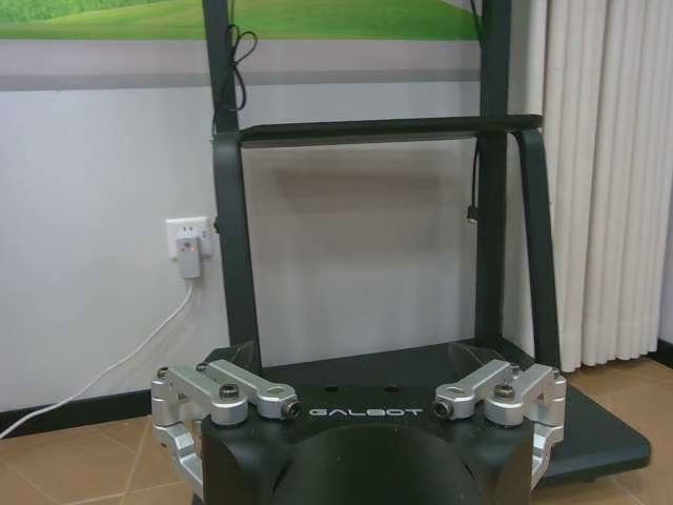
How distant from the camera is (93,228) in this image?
0.818 m

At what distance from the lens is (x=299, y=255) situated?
0.923 meters

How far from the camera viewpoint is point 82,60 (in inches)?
29.63

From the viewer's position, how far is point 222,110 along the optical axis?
0.703 metres

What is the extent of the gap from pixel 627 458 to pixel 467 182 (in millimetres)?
613

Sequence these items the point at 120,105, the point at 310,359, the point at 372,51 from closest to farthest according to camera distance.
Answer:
the point at 120,105 < the point at 372,51 < the point at 310,359

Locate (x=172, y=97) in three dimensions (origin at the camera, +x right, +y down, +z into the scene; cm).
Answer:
(-30.8, -31.0, 79.9)

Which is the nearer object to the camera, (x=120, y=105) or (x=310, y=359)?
(x=120, y=105)

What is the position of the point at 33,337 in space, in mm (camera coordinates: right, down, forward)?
(-612, 168, 837)

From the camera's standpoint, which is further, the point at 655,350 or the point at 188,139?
the point at 655,350

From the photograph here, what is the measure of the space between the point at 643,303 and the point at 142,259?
1141 millimetres

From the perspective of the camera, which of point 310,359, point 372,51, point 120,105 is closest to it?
point 120,105

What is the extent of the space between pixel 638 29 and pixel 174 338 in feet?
3.811

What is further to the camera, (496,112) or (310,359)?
(310,359)

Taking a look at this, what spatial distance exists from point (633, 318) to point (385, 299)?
589 mm

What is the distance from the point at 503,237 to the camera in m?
0.856

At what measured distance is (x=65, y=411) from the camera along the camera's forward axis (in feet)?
2.877

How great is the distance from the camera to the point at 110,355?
2.884ft

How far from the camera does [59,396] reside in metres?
0.874

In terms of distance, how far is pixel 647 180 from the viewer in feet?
2.936

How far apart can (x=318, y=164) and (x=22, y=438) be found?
85.0 centimetres

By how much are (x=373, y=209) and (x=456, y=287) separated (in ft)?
0.979

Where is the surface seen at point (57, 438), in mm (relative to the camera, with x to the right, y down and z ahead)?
(-571, 382, 851)
